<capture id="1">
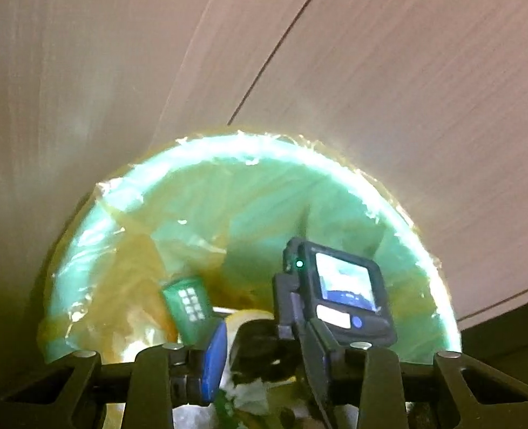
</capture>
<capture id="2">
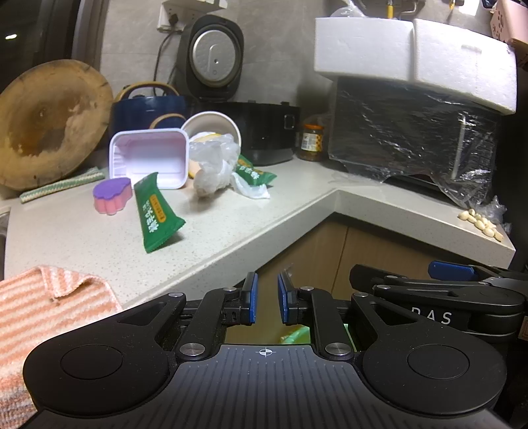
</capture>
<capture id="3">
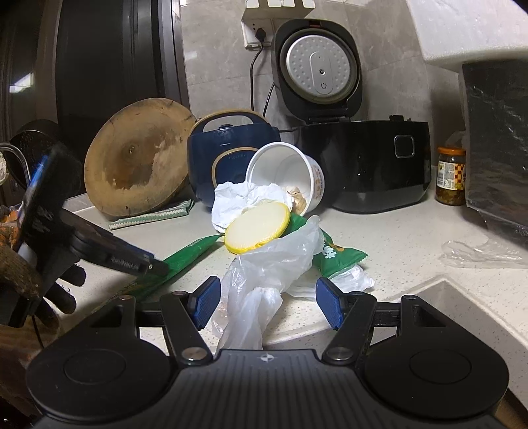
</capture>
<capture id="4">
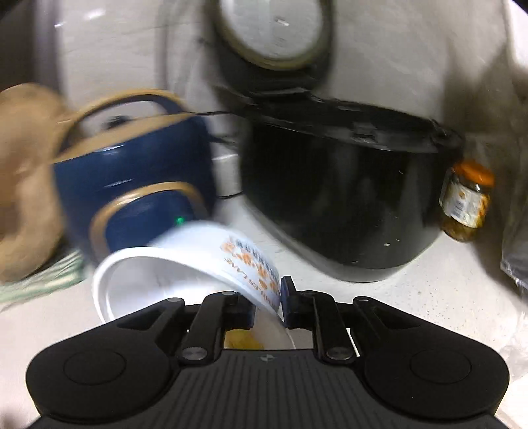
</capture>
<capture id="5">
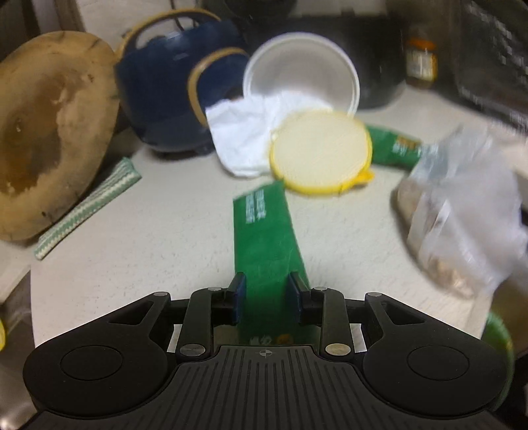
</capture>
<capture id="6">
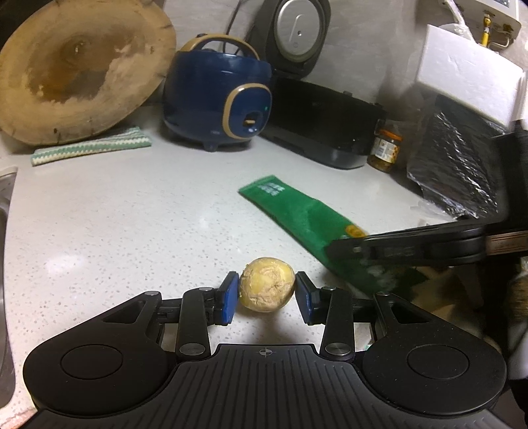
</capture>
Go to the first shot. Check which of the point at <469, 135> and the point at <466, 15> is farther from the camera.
The point at <469, 135>
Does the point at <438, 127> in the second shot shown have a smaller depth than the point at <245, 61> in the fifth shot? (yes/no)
No
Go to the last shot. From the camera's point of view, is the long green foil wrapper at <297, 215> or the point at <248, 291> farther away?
The long green foil wrapper at <297, 215>
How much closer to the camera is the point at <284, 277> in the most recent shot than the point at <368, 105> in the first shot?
14.3 centimetres
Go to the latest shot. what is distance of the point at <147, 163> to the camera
35.4 centimetres
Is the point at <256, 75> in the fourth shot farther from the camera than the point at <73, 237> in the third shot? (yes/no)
Yes
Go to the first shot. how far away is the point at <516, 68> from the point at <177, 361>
26.6 centimetres
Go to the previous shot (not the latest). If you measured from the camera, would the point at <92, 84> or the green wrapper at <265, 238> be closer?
The green wrapper at <265, 238>
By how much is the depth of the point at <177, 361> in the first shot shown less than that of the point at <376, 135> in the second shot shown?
46.2 centimetres
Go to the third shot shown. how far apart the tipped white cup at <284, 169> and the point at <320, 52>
41.7 centimetres
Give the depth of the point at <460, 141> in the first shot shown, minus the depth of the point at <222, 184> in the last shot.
-6.4 centimetres
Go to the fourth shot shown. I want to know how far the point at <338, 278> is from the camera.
27.5 centimetres
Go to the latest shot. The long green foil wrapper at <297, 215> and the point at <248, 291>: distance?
14.6 centimetres
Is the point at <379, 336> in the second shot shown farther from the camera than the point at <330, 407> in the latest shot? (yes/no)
Yes
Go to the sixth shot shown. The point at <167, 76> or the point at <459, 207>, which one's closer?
The point at <167, 76>
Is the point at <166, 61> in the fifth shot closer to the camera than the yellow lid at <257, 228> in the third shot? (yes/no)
Yes
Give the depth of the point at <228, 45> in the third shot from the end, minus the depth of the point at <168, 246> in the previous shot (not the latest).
6.2 centimetres
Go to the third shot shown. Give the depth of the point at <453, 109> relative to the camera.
39.6 centimetres
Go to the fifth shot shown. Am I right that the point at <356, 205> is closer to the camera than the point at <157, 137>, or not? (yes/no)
Yes
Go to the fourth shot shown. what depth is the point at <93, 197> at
18.6 centimetres
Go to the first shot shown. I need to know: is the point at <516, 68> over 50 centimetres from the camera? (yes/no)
No
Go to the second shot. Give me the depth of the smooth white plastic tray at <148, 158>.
47.6 centimetres
